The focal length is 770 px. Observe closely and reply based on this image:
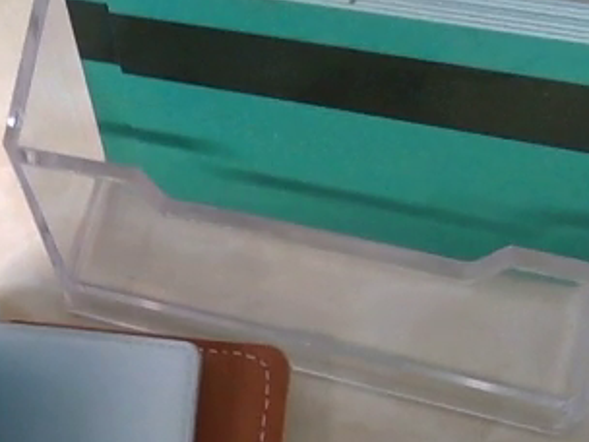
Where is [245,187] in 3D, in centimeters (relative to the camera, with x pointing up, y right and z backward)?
(0.6, -1.0, -14.6)

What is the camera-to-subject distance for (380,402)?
150 mm

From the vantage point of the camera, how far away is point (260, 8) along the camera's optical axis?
0.377 ft

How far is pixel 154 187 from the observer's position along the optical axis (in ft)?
0.499

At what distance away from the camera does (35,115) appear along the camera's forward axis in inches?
6.79

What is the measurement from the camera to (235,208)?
15.2 centimetres

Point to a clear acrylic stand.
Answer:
(336, 330)

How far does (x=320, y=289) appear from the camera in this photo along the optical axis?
15.7 centimetres

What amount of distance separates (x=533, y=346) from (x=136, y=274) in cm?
8.0

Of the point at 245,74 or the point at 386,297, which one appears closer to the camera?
the point at 245,74

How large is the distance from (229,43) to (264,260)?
52mm

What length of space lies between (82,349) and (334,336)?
50 mm

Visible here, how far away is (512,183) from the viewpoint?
13.0 cm

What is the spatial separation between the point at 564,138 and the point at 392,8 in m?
0.033

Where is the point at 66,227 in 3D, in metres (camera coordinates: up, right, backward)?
(-0.001, -0.050, -0.164)

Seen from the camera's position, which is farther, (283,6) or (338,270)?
(338,270)

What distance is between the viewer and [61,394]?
0.135m

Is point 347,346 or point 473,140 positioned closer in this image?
point 473,140
